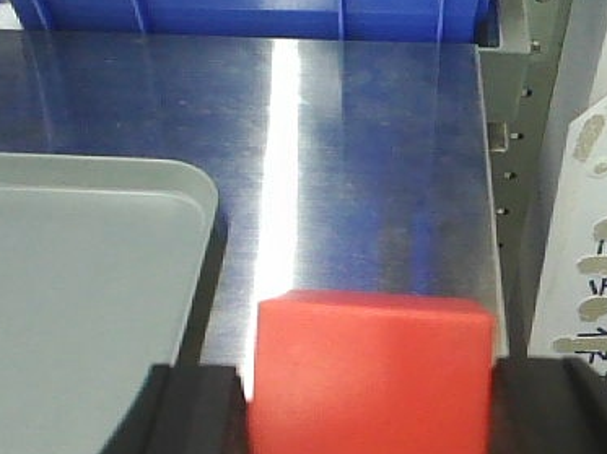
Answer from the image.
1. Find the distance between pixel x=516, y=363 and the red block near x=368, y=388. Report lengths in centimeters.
Best guess: 2.1 cm.
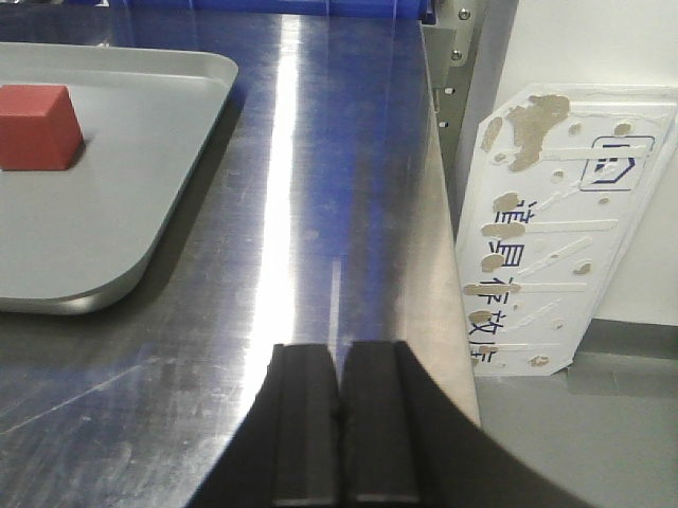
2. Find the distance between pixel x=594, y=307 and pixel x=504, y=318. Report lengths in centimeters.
Best guess: 17.8 cm.
